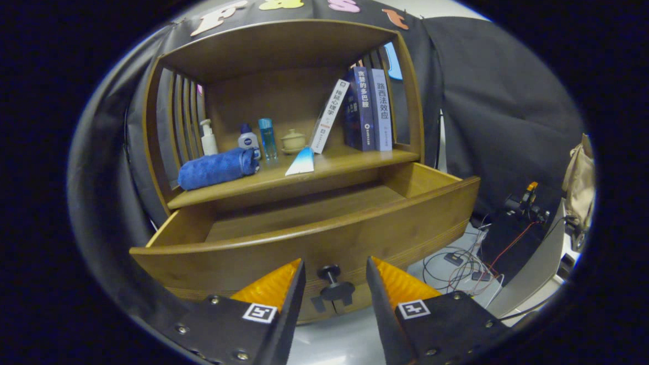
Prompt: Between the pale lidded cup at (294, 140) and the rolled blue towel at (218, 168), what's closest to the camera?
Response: rolled blue towel

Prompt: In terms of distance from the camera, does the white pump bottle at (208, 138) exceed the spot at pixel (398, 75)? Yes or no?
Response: no

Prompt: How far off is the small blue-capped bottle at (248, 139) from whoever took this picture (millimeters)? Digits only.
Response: 500

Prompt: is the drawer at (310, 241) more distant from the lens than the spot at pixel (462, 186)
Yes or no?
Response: no

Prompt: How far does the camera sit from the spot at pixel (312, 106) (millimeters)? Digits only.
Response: 584

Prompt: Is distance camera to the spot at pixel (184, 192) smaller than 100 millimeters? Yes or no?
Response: no

